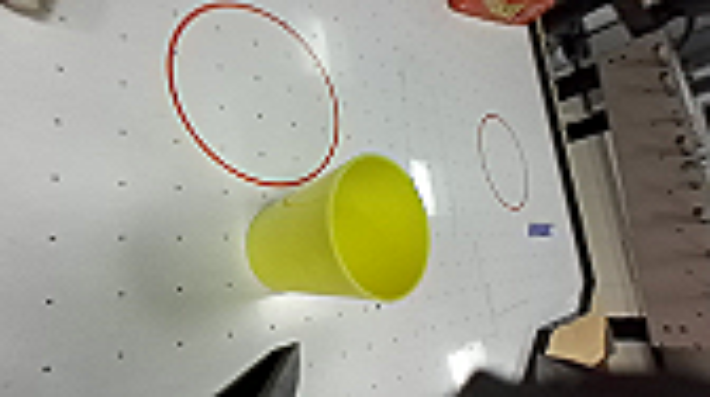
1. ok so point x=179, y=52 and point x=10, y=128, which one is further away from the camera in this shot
point x=179, y=52
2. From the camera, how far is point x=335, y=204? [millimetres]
233
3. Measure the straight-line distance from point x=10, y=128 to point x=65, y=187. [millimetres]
30
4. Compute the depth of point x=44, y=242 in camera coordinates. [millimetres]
157
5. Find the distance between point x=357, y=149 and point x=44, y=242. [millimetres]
199
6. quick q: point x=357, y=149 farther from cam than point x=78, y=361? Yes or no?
Yes
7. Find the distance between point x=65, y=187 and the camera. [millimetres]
165
